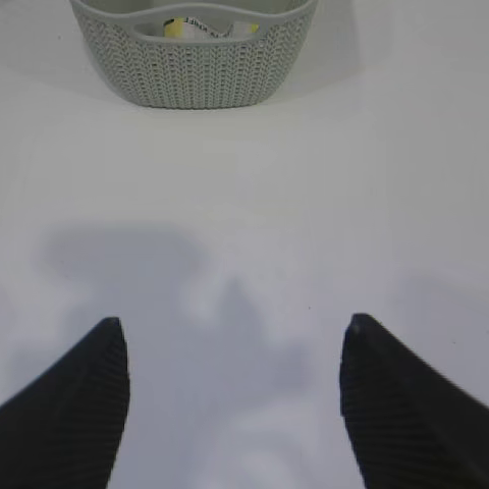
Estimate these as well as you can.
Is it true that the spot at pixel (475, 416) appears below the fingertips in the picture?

yes

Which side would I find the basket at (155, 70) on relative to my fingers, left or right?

left

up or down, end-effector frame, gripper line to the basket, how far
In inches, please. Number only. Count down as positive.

-1.3

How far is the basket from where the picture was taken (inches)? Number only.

12.2

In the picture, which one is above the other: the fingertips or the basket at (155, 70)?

the basket at (155, 70)

